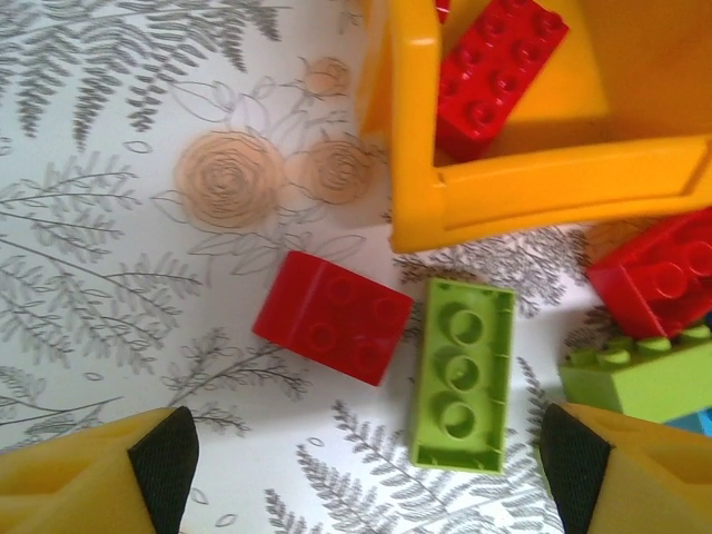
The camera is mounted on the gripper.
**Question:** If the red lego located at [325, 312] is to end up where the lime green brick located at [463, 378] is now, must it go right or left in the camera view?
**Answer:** right

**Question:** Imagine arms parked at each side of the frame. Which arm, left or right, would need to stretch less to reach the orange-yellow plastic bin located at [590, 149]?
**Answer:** right

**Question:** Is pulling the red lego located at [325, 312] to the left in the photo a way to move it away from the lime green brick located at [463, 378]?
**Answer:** yes

